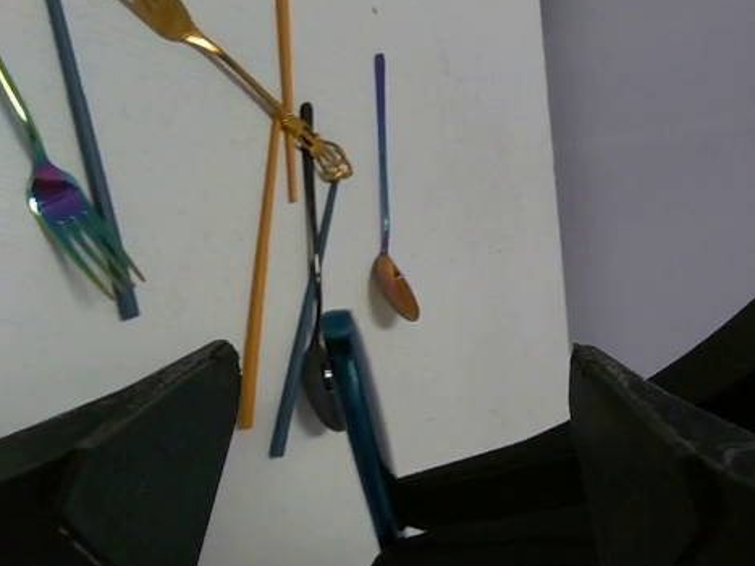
How much farther forward along the gripper's pointing direction is the utensil at (57, 199) than the fingertips? Reply in plain English.
Still 4.5 in.
How distant is the orange stick at (254, 324) from the gripper fingertips? Reply in plain English.
Roughly 8.9 in.
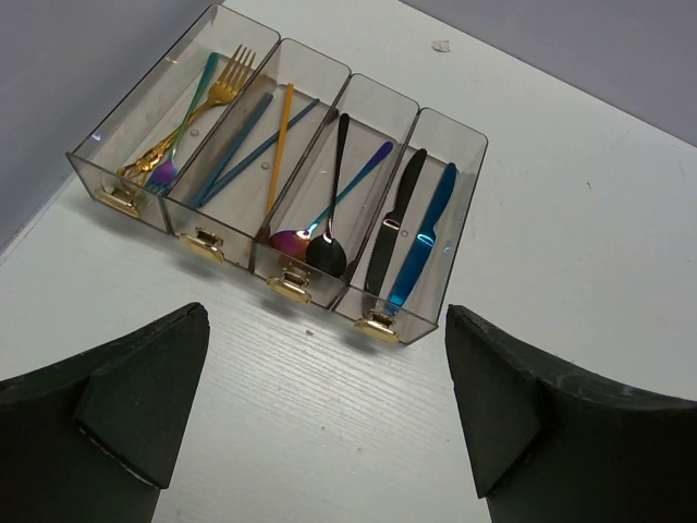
How much farther forward along the gripper's pointing direction is the black spoon than the fingertips? Reply in plain English.
Still 6.8 in.
How distant is the gold fork from the gripper fingertips? Reply in plain English.
Roughly 15.6 in.
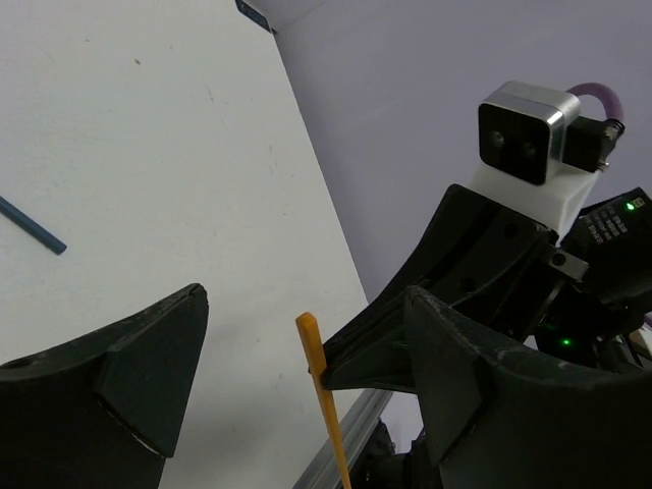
How much farther forward along the gripper's pointing direction is the blue stick than the fingertips? Reply in plain English.
Still 4.1 in.
